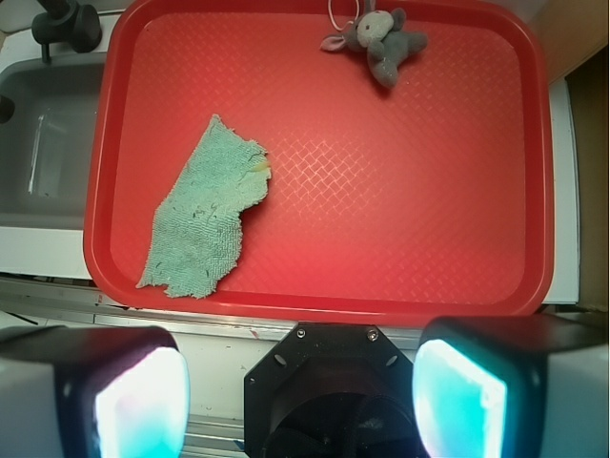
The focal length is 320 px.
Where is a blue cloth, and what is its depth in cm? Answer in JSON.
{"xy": [205, 216], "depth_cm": 24.1}
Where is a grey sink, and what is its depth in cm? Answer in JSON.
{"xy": [43, 153], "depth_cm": 29.6}
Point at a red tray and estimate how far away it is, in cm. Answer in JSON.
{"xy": [399, 238], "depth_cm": 27.3}
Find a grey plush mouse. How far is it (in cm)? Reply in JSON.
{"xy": [381, 41], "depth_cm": 26.3}
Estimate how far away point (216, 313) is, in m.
0.26
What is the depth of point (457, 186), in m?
0.28
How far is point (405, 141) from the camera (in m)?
0.28
